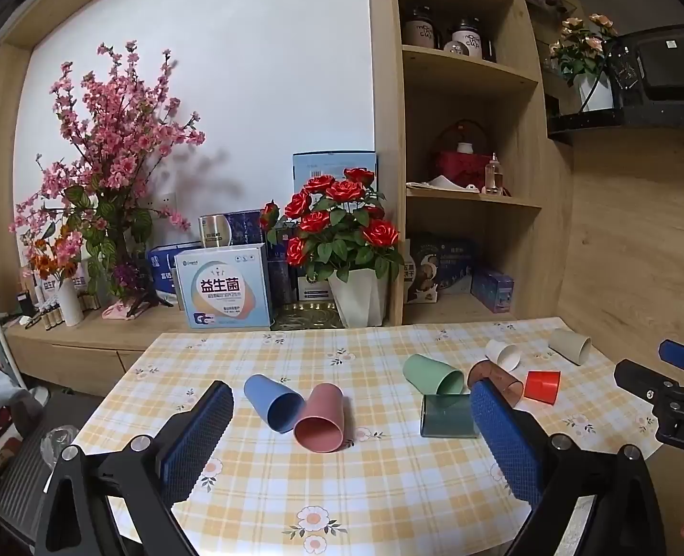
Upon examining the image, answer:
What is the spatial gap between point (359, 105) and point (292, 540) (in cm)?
113.7

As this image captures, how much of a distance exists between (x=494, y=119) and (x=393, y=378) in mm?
923

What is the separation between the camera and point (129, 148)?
0.679 m

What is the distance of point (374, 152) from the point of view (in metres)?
0.881

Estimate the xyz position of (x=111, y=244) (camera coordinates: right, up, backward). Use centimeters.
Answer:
(-85.4, 14.1, -84.1)

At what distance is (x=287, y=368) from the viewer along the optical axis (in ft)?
1.925

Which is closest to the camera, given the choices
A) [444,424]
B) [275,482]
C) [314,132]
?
[275,482]

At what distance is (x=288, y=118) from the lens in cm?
92.0

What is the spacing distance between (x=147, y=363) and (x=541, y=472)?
764mm

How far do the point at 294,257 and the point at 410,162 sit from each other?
1.838 ft

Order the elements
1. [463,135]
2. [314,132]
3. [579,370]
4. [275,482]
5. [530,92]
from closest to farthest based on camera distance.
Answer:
[275,482] < [579,370] < [530,92] < [463,135] < [314,132]

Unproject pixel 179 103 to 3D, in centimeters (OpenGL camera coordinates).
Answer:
(-63.5, 68.8, -87.1)

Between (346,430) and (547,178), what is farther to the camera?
(547,178)

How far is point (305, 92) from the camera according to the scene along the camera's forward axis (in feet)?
2.926

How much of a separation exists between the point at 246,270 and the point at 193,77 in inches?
32.91

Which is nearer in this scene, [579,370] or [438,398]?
[438,398]

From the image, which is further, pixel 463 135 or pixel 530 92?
pixel 463 135

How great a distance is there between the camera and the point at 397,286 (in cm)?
71.8

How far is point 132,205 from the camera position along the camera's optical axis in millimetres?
849

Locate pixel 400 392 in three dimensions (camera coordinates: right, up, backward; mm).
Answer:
(107, -208, -501)

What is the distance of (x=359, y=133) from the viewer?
3.084 feet

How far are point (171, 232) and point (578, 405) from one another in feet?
4.485

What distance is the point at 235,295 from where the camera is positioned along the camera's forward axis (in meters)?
0.803
